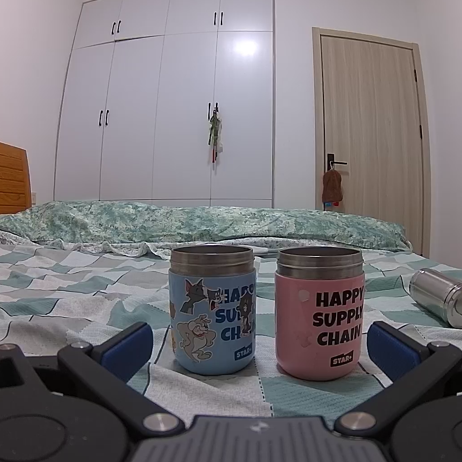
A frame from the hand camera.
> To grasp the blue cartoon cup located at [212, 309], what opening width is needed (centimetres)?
7.9 centimetres
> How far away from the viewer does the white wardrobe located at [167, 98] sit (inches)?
89.7 inches
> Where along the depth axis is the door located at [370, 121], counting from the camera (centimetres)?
234.3 centimetres
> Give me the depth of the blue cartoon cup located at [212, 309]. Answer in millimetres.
277 millimetres
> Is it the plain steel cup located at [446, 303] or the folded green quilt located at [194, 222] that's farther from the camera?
the folded green quilt
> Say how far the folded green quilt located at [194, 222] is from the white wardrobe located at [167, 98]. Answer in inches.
60.1 inches
